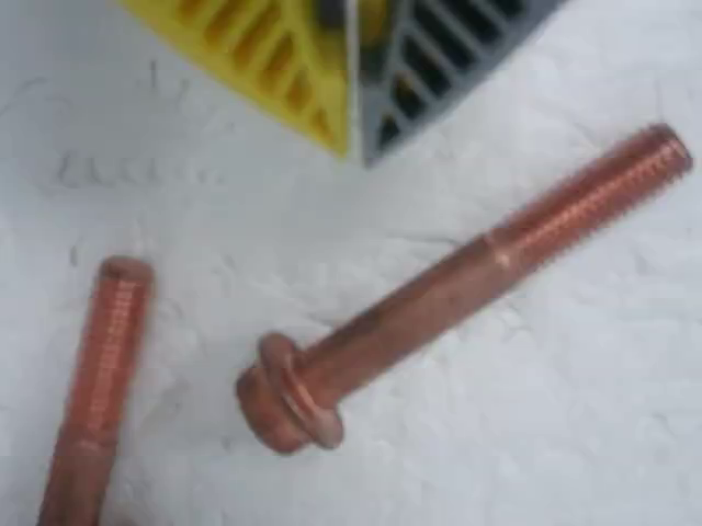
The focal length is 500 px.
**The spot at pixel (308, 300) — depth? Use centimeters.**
That's 13.3 cm.

